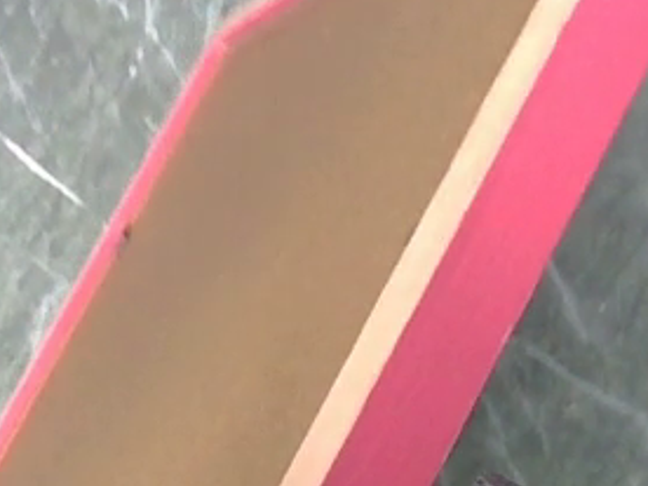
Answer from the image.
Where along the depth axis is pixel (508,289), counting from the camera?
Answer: About 18.6 cm from the camera.
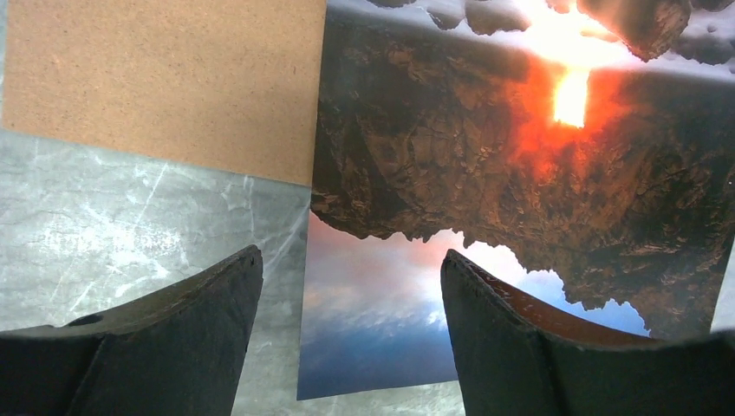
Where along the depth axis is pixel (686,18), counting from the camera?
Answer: About 22.3 cm from the camera.
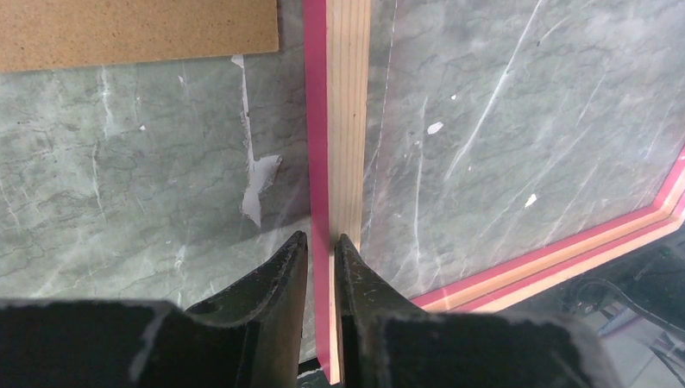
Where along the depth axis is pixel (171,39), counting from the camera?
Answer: About 10.3 cm from the camera.
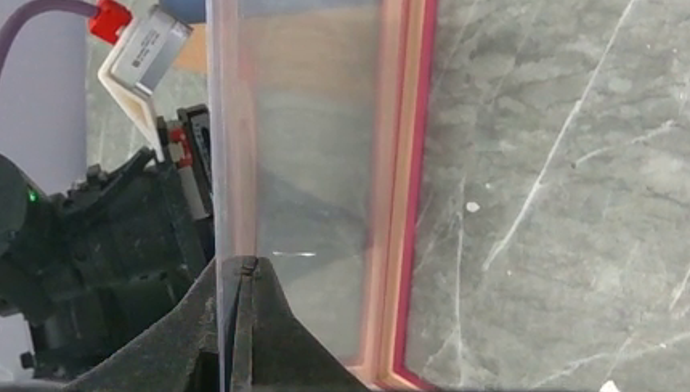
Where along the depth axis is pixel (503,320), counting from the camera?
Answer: About 36.5 cm from the camera.
